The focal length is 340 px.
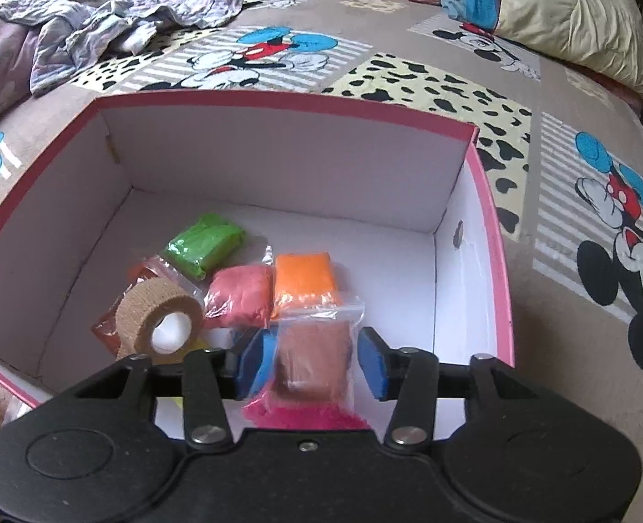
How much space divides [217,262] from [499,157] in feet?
1.03

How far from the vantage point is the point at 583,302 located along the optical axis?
0.23m

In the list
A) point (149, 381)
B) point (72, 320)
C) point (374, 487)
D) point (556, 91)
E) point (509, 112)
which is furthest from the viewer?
point (556, 91)

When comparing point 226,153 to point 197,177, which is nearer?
point 226,153

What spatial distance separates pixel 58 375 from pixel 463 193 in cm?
30.7

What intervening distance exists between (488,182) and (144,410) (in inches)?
6.59

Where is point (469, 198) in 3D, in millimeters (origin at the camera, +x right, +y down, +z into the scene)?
(85, -36, 180)

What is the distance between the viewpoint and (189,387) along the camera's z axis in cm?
7.2

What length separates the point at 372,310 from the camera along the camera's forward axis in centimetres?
22.6

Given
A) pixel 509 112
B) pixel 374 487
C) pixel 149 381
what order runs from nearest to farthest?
1. pixel 374 487
2. pixel 149 381
3. pixel 509 112

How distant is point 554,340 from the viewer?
21.5cm

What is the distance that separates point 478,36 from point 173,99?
2.486ft

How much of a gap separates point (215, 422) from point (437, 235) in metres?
0.23

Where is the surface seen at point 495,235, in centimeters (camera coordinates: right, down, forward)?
(7.6, -1.1, 13.4)

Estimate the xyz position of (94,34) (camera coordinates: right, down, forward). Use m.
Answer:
(-0.470, -0.475, 0.465)

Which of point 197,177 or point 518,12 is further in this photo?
point 518,12

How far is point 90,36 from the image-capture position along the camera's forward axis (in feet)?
1.53

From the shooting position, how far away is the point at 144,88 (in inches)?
16.10

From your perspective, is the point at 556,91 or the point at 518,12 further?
the point at 518,12

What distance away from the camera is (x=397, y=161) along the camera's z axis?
21.2 cm

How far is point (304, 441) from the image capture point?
0.187 ft

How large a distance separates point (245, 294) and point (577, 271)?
29.1 cm

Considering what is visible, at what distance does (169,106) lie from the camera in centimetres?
20.3
